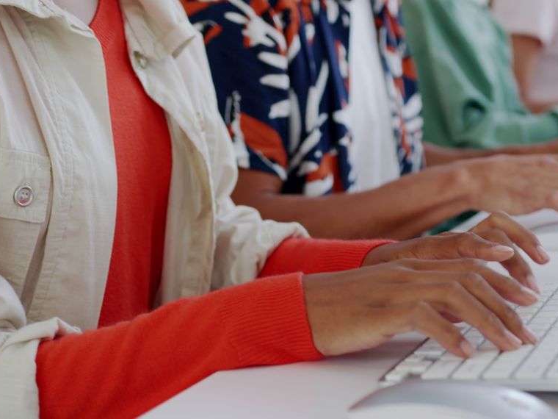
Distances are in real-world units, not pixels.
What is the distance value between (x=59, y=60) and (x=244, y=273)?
0.92ft

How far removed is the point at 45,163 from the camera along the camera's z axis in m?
0.70

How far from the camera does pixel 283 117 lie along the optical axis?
1131mm

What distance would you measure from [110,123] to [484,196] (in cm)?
44

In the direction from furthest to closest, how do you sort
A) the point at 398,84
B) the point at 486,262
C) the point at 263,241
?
the point at 398,84 > the point at 263,241 > the point at 486,262

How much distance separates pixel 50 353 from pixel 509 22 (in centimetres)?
183

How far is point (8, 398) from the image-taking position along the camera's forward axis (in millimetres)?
602

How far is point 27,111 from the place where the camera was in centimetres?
70

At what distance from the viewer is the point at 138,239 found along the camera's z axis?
86 cm

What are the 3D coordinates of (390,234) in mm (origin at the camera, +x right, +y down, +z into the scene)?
(139, 31, 1118)

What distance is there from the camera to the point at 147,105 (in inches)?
34.0

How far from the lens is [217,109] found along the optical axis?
1057 millimetres

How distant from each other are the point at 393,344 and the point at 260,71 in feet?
1.77

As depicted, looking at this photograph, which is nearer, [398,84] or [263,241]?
[263,241]

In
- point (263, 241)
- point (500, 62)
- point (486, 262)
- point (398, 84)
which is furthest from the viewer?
point (500, 62)

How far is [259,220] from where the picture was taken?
95 cm

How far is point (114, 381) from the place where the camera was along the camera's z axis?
62cm

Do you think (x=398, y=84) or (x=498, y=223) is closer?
(x=498, y=223)

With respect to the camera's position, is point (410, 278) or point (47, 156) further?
point (47, 156)

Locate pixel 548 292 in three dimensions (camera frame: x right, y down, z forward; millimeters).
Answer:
(208, 64, 690)

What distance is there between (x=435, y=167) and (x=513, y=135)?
781mm

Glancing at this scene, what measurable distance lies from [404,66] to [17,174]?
3.10 feet

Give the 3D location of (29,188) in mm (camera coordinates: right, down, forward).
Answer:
(-185, -16, 678)
